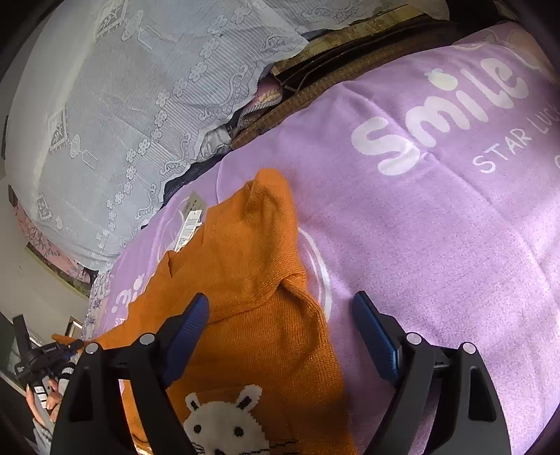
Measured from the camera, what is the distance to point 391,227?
0.369 ft

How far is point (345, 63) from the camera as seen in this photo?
0.33 meters

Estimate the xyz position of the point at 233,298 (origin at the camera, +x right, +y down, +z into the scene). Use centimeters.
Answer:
(-3.7, 4.6, 15.5)

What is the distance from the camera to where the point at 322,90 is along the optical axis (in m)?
0.38

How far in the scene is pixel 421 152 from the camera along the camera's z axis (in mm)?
126

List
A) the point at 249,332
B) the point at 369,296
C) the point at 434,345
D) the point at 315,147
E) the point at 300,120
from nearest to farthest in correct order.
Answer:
the point at 434,345 → the point at 369,296 → the point at 249,332 → the point at 315,147 → the point at 300,120

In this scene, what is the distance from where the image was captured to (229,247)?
19.4 centimetres

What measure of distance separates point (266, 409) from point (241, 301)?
0.08m

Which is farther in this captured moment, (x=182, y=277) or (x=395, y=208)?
(x=182, y=277)

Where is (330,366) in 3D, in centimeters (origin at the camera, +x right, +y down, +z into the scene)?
(2.3, 6.2, 8.9)

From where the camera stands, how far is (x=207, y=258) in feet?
0.68

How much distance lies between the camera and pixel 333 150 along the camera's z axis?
0.18 metres

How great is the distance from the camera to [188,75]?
0.35m

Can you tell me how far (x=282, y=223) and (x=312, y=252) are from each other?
32 mm

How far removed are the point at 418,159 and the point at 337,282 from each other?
0.10m

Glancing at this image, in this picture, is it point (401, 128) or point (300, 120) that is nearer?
point (401, 128)

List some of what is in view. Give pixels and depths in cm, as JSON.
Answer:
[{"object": "paper tag", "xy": [190, 224], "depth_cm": 31.7}, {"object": "soft lilac blanket", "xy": [438, 224], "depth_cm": 9.3}, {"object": "small orange knitted sweater", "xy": [251, 279], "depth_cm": 15.5}]

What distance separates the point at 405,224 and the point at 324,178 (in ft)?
0.29
